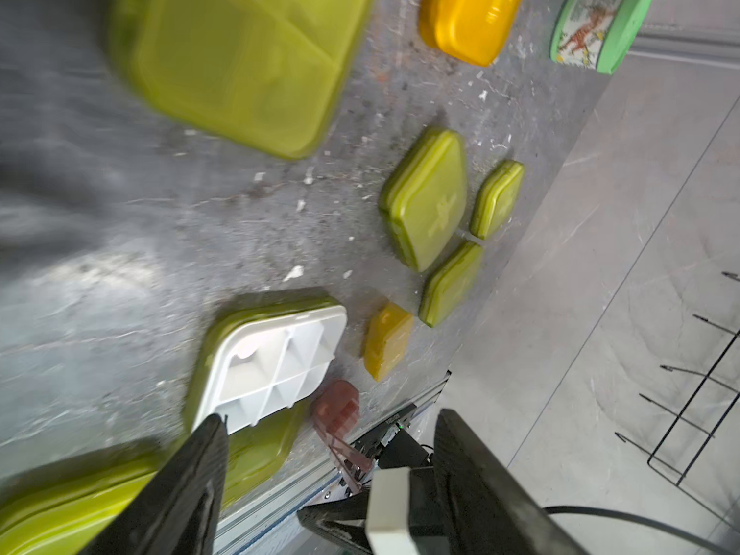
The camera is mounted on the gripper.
Should you shift left or right to be lined up with the green lid at pixel (450, 282)?
Right.
Gripper needs to go left or right to reach the white four-cell tray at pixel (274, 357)?
Left.
